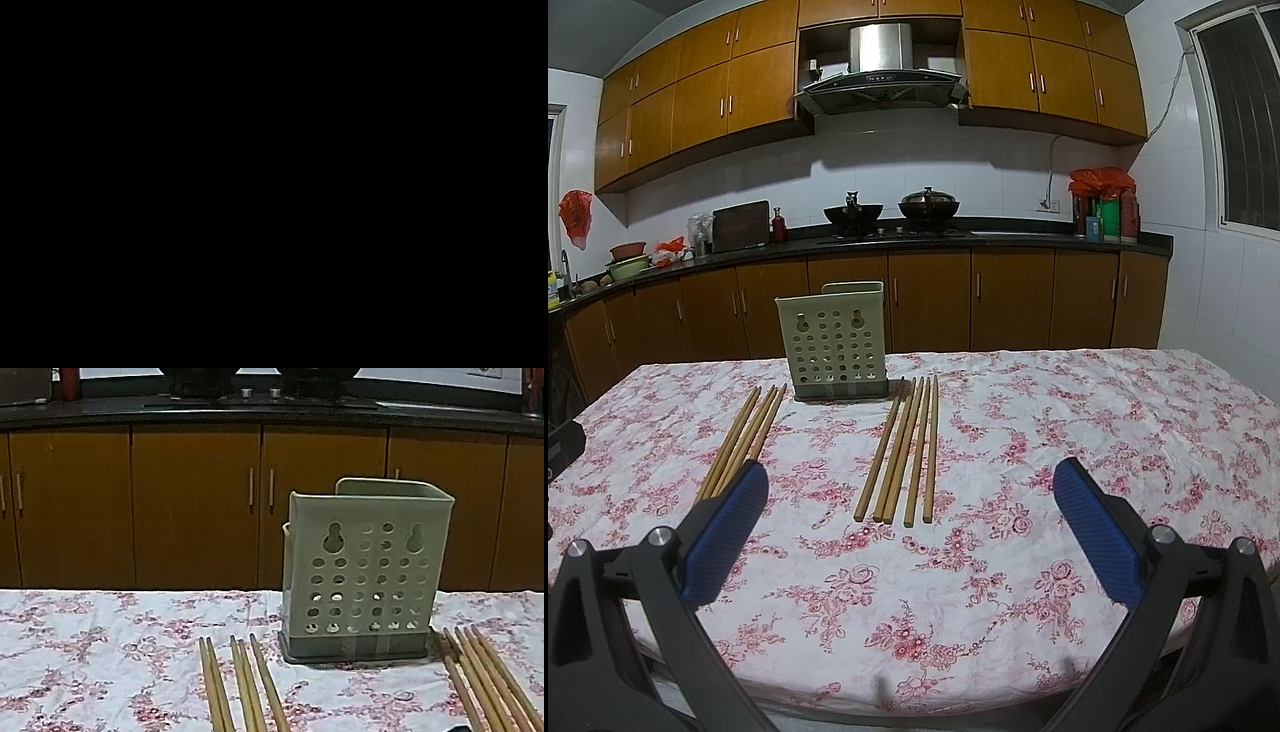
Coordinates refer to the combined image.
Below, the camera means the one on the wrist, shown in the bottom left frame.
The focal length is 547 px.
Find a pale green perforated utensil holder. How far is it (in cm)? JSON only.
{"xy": [357, 569], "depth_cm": 42.3}
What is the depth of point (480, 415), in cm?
168.2
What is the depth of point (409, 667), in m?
0.444
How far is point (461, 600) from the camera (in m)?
0.568
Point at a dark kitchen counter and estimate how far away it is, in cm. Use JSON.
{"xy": [296, 410], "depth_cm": 151.1}
